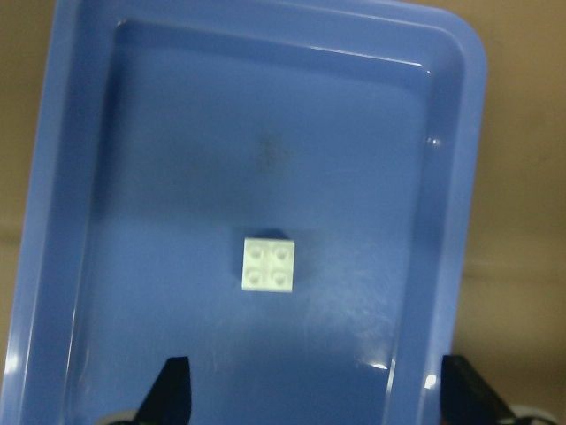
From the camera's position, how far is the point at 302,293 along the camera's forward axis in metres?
0.28

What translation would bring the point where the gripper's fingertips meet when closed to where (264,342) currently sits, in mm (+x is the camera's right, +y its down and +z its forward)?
(-26, 31, 122)

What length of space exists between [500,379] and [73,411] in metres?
0.30

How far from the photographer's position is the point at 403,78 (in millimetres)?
289

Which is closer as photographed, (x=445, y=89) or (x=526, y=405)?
(x=445, y=89)

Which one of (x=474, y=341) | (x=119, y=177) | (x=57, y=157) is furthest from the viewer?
(x=474, y=341)

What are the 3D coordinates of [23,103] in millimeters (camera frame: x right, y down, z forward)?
(-174, -74, 272)

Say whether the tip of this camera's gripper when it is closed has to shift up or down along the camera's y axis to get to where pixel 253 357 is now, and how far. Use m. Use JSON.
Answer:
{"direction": "down", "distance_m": 0.041}

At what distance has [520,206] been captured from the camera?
0.974 ft

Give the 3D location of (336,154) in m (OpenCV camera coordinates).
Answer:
(0.036, -0.042, 0.285)

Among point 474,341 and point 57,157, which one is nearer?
point 57,157

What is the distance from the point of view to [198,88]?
0.914 feet

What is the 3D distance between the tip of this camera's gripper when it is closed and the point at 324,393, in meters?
0.14

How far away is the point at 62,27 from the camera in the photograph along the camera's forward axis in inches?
9.55

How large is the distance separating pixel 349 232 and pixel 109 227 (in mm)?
163

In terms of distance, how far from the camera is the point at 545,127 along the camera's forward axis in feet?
0.98

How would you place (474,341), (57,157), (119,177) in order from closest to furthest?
(57,157)
(119,177)
(474,341)

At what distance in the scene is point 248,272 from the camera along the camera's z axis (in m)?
0.26

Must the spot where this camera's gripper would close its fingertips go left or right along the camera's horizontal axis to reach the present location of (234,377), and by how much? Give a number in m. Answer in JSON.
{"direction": "left", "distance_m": 0.047}

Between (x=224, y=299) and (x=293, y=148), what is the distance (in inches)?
4.49

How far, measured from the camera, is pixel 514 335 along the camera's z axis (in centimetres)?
29.7

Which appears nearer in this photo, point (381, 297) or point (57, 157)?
point (57, 157)

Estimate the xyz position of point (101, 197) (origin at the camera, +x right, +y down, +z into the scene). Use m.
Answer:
(-0.123, -0.011, 0.274)

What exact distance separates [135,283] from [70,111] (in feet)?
0.38

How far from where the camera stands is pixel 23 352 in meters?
0.24

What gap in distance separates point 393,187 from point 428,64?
0.09m

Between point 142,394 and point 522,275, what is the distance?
280 millimetres
